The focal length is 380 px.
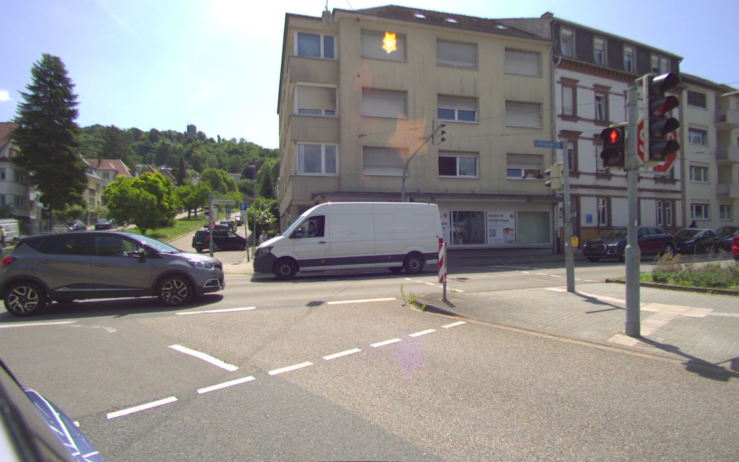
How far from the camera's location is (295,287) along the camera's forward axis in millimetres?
10628

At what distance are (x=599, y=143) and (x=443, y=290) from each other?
69.1 feet

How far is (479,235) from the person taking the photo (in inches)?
1050

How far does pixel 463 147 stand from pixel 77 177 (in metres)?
51.6

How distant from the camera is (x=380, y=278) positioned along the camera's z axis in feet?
40.3

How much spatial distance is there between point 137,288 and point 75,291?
1.08 meters

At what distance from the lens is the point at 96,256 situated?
7.37 meters

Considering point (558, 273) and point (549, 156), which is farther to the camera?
point (549, 156)

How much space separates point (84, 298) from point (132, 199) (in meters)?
31.1

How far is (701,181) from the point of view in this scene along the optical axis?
2897 cm

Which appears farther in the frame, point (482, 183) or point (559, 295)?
point (482, 183)

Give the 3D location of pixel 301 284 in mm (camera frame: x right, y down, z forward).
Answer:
(-1754, 1523, 10921)

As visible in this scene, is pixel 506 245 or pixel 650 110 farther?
pixel 506 245

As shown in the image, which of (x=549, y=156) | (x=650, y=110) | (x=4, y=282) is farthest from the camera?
(x=549, y=156)

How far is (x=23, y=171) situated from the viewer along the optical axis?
47.5 meters

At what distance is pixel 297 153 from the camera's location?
19527mm

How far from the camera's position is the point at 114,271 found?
296 inches

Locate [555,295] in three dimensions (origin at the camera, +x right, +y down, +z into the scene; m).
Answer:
(4.05, 1.35, 8.08)

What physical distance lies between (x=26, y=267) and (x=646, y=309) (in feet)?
36.6

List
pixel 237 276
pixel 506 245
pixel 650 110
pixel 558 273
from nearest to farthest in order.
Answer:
1. pixel 650 110
2. pixel 558 273
3. pixel 237 276
4. pixel 506 245

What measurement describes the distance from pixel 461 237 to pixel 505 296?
244 inches

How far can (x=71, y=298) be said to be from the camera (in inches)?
289

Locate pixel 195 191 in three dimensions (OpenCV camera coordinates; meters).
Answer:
(-32.29, -7.11, 73.78)
